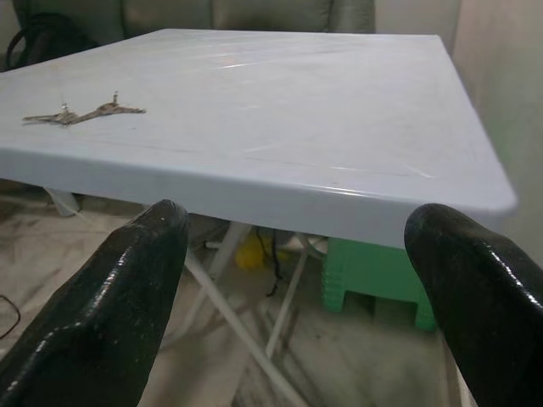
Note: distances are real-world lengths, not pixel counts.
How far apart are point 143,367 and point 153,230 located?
2.9 centimetres

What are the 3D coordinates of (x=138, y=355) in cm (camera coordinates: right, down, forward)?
(-2.6, 3.2, 6.9)

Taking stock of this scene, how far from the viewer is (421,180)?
0.259 metres

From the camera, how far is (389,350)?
862 mm

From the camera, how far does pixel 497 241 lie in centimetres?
7.2

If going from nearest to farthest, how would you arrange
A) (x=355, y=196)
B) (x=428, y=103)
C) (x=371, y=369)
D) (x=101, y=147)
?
(x=355, y=196)
(x=101, y=147)
(x=428, y=103)
(x=371, y=369)

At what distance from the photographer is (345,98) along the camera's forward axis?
16.60 inches

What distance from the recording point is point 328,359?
0.851 m

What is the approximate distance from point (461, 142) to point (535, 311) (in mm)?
292

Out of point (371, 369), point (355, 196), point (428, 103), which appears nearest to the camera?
point (355, 196)

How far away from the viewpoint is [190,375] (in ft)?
2.745

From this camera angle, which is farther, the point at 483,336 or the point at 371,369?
the point at 371,369

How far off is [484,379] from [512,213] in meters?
0.204

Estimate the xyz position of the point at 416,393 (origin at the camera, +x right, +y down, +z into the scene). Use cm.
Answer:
(33.3, 44.2, 78.0)

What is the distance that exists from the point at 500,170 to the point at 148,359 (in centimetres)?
28.8

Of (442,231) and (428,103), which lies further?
(428,103)

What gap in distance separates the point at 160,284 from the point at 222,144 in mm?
249

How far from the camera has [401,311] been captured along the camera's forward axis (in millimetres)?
957

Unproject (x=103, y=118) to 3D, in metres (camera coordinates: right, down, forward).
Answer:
(-0.178, -0.087, 0.369)

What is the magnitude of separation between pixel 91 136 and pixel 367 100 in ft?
1.018

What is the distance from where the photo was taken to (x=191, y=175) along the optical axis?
0.280 meters

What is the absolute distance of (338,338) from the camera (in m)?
0.898

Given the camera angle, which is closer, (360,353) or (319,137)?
(319,137)
